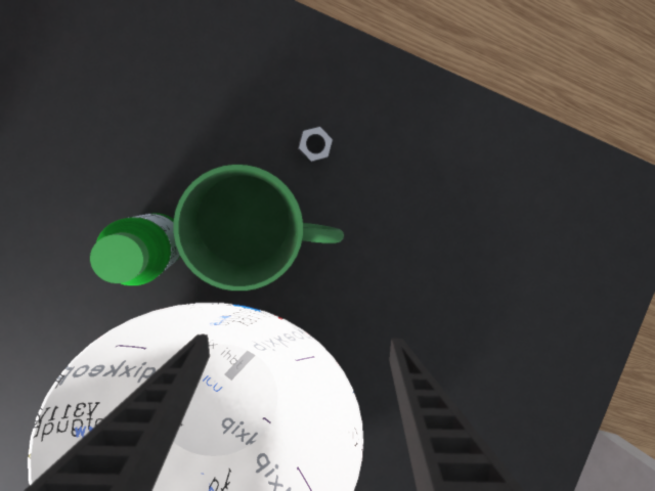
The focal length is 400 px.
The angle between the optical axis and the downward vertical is 12 deg.
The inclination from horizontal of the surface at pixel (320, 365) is 57 deg.
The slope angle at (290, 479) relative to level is 53 deg.
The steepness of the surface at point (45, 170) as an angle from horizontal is 0 deg.
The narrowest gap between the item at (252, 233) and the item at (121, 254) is 1.0 cm.
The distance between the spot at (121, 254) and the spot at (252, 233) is 12.3 cm.
